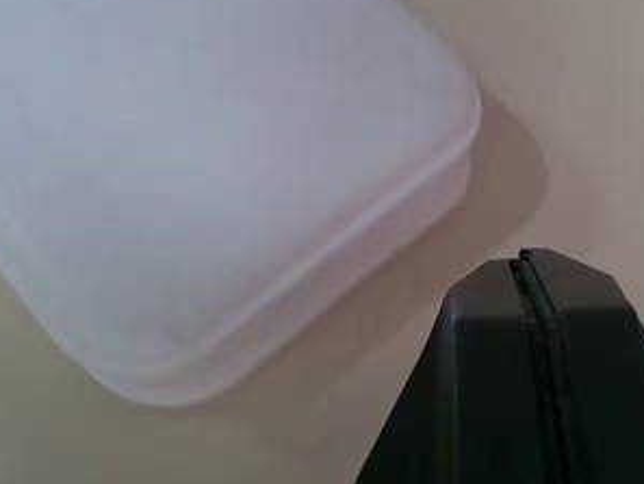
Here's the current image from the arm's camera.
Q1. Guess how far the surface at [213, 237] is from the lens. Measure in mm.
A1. 113 millimetres, roughly.

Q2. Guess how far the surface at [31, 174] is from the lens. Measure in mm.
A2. 118 millimetres, roughly.

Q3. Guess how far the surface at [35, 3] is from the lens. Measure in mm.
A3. 128 millimetres, roughly.

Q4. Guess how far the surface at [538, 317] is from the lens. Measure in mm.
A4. 74 millimetres, roughly.

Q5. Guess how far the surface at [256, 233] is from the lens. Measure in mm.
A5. 113 millimetres, roughly.

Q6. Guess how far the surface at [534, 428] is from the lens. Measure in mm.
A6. 63 millimetres, roughly.

